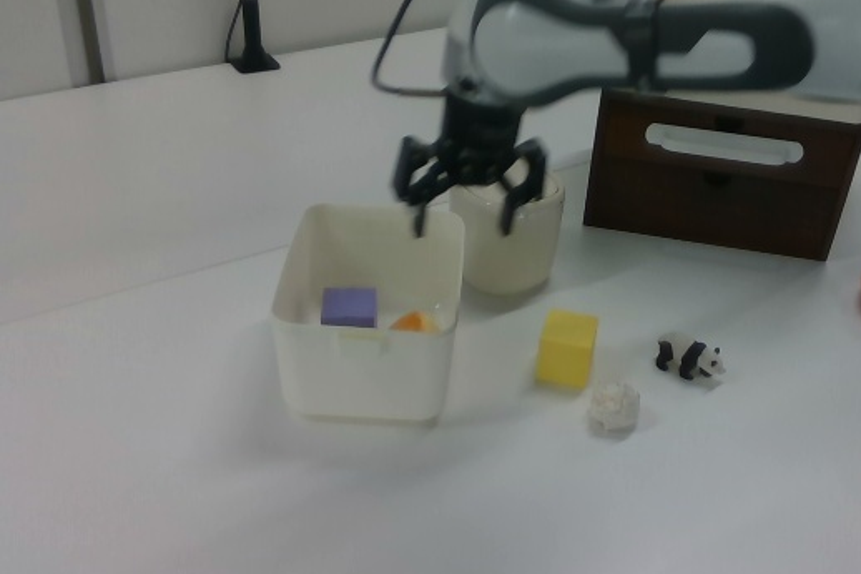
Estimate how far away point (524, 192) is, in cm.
100.9
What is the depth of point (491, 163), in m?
0.960
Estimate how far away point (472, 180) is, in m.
0.976
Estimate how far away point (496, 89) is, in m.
0.766
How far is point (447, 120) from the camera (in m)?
0.927
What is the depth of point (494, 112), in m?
0.903
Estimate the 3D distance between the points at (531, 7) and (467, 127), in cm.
20.7
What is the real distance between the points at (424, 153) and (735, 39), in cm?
36.7
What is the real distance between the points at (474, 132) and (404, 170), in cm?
8.0
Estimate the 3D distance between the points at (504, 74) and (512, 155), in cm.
22.8
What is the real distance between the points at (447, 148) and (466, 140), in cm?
3.0
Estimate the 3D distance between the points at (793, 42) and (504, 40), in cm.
20.5
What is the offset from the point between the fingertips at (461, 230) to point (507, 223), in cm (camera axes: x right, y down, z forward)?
4.7, -0.7, -0.2
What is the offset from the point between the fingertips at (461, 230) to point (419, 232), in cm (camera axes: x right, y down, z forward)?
-3.9, 0.3, -2.9
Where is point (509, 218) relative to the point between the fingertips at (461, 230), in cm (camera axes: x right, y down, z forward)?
4.9, -1.2, -0.5
